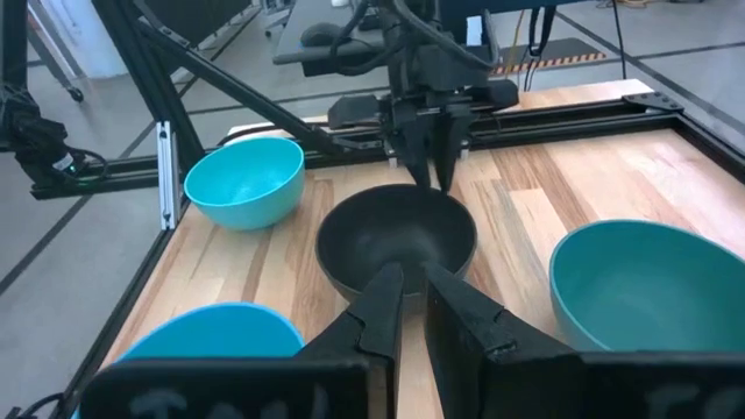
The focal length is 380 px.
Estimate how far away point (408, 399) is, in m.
0.308
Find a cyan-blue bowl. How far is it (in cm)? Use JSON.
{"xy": [245, 184], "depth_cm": 53.0}
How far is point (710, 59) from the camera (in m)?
2.656
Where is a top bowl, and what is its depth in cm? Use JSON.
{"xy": [647, 283], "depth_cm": 33.8}
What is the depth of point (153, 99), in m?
0.504
